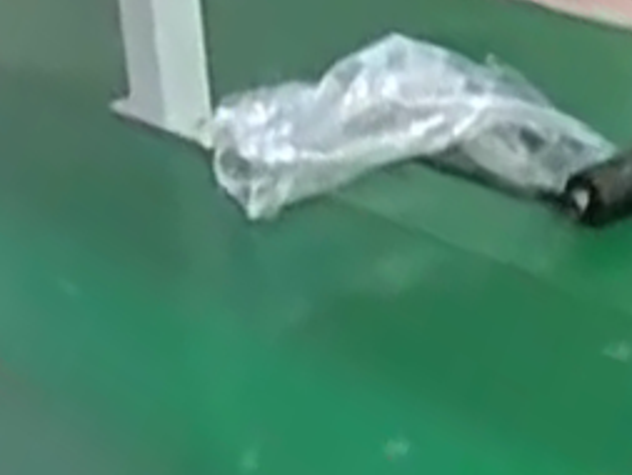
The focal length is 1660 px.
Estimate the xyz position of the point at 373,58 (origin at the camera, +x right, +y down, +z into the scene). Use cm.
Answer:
(3.8, -11.6, 109.0)

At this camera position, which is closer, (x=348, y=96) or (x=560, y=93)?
(x=348, y=96)

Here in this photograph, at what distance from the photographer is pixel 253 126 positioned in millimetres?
1049

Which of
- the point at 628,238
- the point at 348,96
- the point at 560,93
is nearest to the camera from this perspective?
the point at 628,238

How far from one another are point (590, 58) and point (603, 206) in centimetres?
36.2

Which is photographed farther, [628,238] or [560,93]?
[560,93]

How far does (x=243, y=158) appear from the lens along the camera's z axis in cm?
103.0

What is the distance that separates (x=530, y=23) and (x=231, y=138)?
38.2 centimetres

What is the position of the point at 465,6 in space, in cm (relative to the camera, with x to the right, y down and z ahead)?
(12.0, -18.4, 133.0)

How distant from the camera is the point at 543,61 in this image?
4.360 feet

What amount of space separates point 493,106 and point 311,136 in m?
0.12

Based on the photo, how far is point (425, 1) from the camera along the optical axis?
52.73 inches

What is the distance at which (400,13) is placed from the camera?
133.7 cm

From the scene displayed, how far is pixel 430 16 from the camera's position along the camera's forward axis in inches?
52.49

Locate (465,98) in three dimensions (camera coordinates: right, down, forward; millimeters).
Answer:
(96, -89, 1070)

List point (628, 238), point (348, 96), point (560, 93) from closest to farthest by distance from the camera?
point (628, 238)
point (348, 96)
point (560, 93)

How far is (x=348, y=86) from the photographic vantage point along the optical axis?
3.527 ft

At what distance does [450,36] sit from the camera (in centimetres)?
133.1

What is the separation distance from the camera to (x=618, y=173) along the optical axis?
988 mm

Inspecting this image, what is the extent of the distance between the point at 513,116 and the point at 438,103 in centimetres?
4.9

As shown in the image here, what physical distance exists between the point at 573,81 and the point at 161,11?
346 mm

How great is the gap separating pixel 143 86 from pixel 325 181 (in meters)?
0.21
